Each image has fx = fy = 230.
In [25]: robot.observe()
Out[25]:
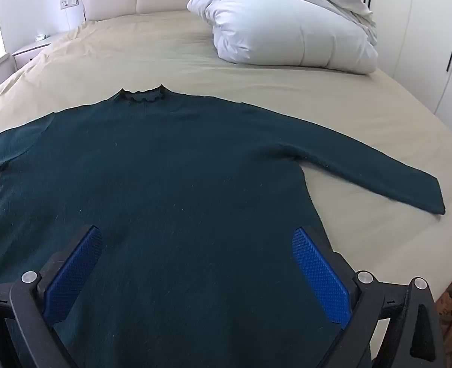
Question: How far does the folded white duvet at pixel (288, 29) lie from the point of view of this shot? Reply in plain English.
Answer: The camera sees the folded white duvet at pixel (288, 29) at a depth of 22.7 inches.

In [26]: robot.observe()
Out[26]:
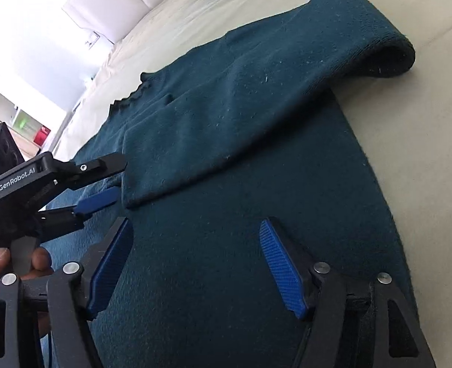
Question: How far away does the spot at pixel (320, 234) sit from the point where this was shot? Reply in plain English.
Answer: The z-distance from the camera to the spot at pixel (320, 234) is 4.0 inches.

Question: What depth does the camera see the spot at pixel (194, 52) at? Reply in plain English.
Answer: The photo places the spot at pixel (194, 52) at a depth of 11.1 inches.

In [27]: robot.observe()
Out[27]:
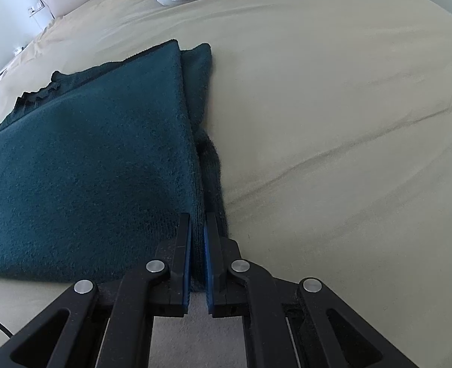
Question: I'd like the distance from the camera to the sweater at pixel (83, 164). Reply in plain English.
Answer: Seen from the camera, the sweater at pixel (83, 164) lies at a depth of 6.3 inches.

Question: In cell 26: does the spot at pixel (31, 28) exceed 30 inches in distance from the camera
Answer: Yes

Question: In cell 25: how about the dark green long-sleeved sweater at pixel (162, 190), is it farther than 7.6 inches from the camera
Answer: Yes

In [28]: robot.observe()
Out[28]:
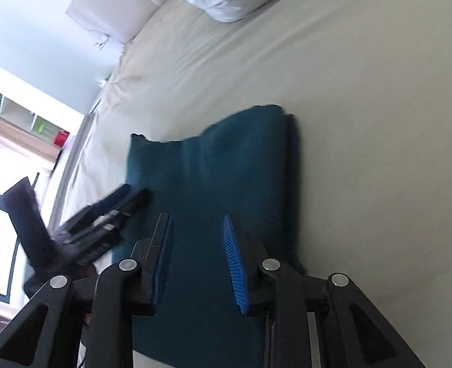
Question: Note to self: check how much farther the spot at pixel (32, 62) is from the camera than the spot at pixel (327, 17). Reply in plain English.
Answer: Compared with the spot at pixel (327, 17), the spot at pixel (32, 62) is farther from the lens by 42.5 inches.

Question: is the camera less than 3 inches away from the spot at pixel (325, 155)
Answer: No

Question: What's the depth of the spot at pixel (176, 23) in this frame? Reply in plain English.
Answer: The spot at pixel (176, 23) sits 28.3 inches from the camera.

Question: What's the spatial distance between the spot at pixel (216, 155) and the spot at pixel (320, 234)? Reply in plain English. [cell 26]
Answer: The spot at pixel (320, 234) lies at a distance from the spot at pixel (216, 155) of about 3.5 inches.

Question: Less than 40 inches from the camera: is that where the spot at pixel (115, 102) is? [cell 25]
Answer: Yes

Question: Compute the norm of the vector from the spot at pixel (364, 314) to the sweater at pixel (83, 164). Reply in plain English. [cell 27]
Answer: The distance separating the spot at pixel (364, 314) and the sweater at pixel (83, 164) is roughly 8.5 inches.

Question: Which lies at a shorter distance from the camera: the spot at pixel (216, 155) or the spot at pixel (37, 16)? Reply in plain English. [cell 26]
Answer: Looking at the spot at pixel (216, 155) and the spot at pixel (37, 16), what sits nearer the lens is the spot at pixel (216, 155).

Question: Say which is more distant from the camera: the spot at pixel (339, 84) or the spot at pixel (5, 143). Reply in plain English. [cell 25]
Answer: When the spot at pixel (339, 84) and the spot at pixel (5, 143) are compared by camera distance, the farther is the spot at pixel (339, 84).

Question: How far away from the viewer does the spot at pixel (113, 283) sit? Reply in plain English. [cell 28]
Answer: The camera is separated from the spot at pixel (113, 283) by 2.5 inches.

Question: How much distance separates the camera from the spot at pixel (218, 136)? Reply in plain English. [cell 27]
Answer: The camera is separated from the spot at pixel (218, 136) by 6.3 inches.

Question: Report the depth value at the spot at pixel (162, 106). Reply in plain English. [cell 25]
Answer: Seen from the camera, the spot at pixel (162, 106) lies at a depth of 17.2 inches.

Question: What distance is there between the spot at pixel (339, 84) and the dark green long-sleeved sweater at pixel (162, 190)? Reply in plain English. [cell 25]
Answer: Between the spot at pixel (339, 84) and the dark green long-sleeved sweater at pixel (162, 190), the distance is 25.5 inches.

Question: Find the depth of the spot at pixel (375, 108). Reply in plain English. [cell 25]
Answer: Judging by eye, the spot at pixel (375, 108) is 22.7 inches from the camera.

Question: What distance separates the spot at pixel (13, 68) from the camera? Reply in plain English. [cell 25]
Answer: The photo places the spot at pixel (13, 68) at a depth of 43.7 inches.

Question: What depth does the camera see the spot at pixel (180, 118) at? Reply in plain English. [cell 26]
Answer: The spot at pixel (180, 118) has a depth from the camera of 8.1 inches.

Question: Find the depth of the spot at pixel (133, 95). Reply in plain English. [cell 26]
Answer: In camera coordinates, the spot at pixel (133, 95) has a depth of 13.6 inches.

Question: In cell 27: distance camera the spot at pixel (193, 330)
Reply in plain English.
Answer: Seen from the camera, the spot at pixel (193, 330) lies at a depth of 4.0 inches.

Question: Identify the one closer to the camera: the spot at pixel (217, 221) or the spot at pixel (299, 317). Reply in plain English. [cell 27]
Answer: In the depth comparison of the spot at pixel (217, 221) and the spot at pixel (299, 317), the closer one is the spot at pixel (299, 317).

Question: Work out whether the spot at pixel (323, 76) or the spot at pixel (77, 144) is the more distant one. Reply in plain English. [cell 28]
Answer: Seen from the camera, of the spot at pixel (323, 76) and the spot at pixel (77, 144) the further one is the spot at pixel (77, 144).

